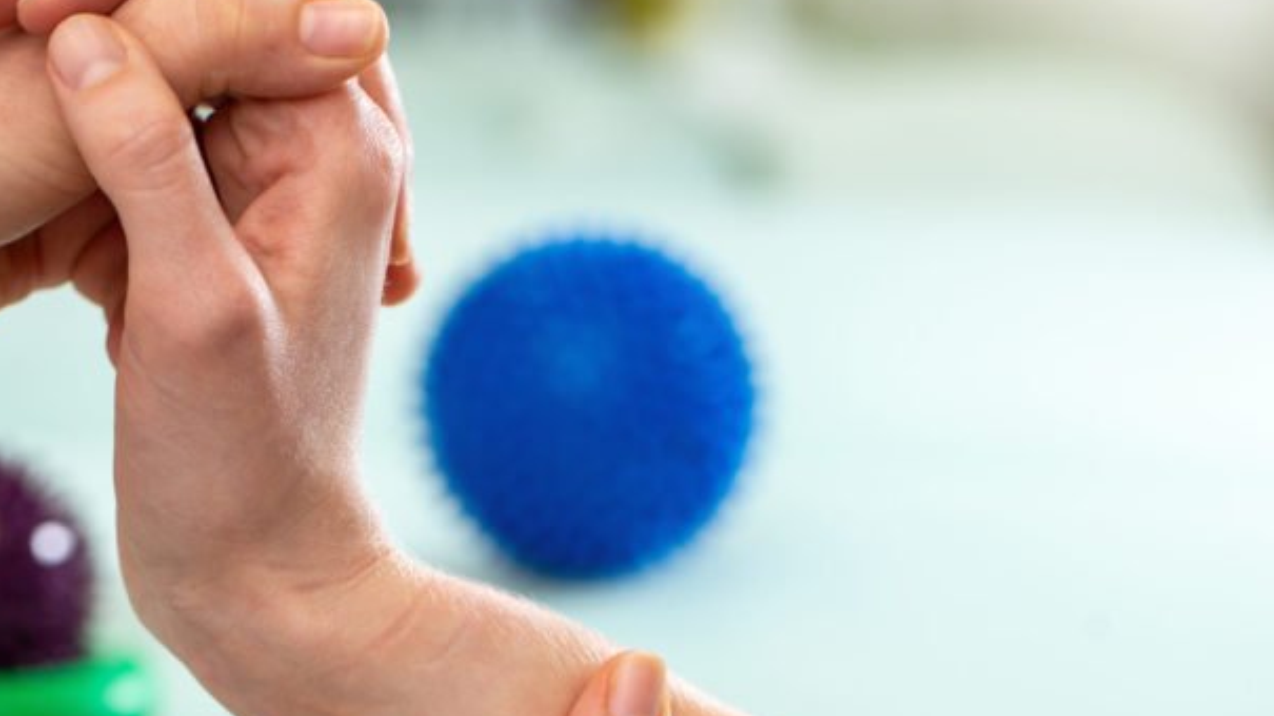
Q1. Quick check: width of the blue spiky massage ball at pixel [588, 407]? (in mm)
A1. approximately 147 millimeters

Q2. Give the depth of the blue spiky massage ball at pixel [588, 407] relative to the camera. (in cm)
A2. approximately 159.8 centimeters

